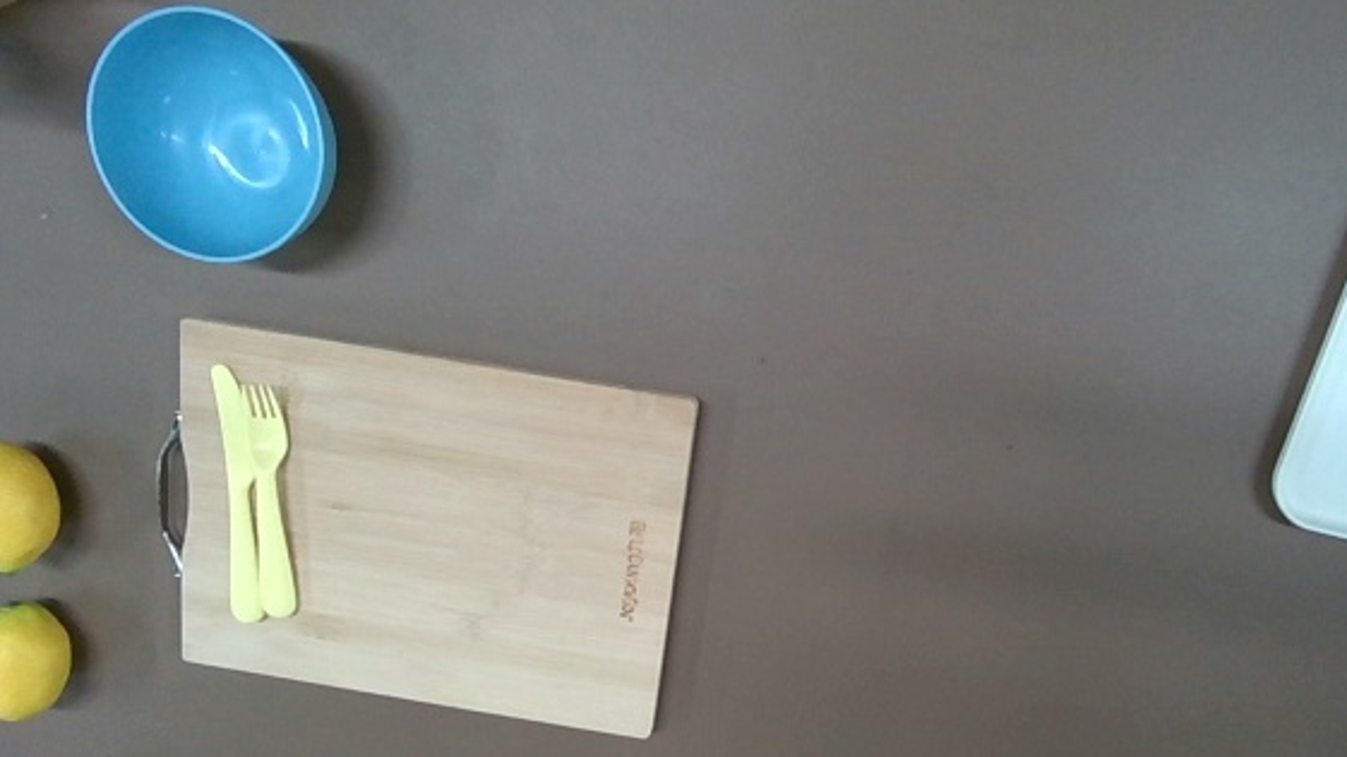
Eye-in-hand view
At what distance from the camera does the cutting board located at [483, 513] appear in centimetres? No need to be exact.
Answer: 61
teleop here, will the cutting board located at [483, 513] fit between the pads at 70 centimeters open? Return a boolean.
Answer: true
